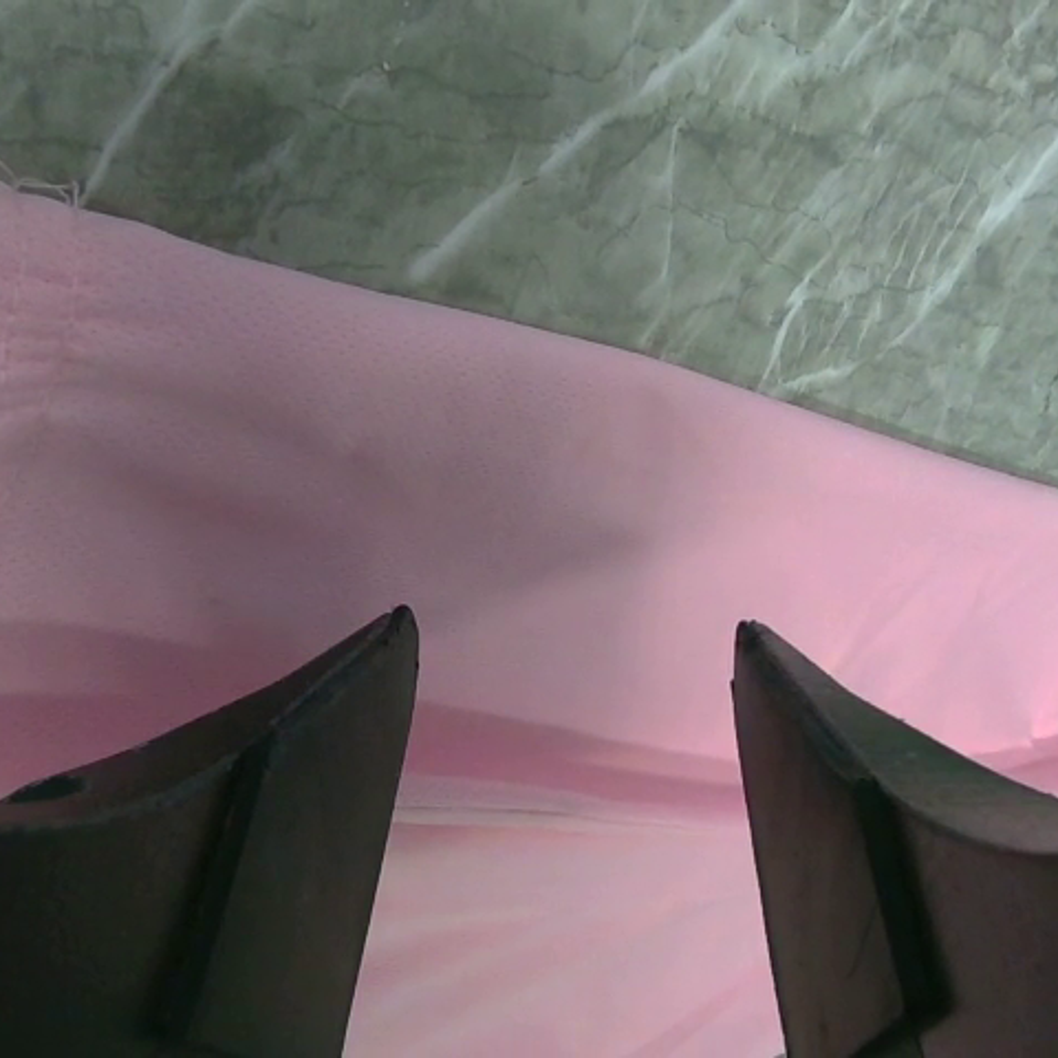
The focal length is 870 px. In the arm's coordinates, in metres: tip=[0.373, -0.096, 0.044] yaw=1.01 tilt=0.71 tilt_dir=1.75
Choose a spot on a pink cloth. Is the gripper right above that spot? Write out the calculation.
Pink cloth: at (186, 457)
Going straight down, the gripper lands at: (500, 571)
Error right in the image ~ -0.052 m
Error up in the image ~ 0.032 m
Image right, in the arm's axes = (cos(yaw), sin(yaw)) = (cos(1.01), sin(1.01)) = (0.532, 0.847)
Image up, in the arm's axes = (-sin(yaw), cos(yaw)) = (-0.847, 0.532)
Move = error right * image right + error up * image up = -0.052 * (0.532, 0.847) + 0.032 * (-0.847, 0.532) = (-0.055, -0.027) m
New position = tip + move = (0.373, -0.096) + (-0.055, -0.027) = (0.318, -0.123) m
Length of the move = sqrt((-0.055)**2 + (-0.027)**2) = 0.061 m
Lined up (within 0.02 m)? 0.061 >= 0.02, so no
